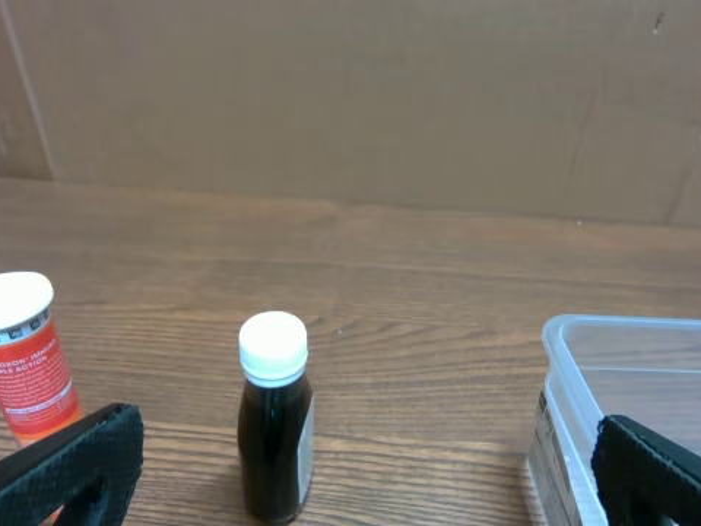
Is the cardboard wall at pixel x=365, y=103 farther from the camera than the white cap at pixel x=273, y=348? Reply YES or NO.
YES
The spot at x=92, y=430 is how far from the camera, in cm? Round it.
8 cm
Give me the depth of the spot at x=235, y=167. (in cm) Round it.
60 cm
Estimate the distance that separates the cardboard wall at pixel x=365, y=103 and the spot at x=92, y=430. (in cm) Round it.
52 cm
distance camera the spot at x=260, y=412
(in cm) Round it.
21 cm
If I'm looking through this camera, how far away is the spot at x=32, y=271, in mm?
444 mm
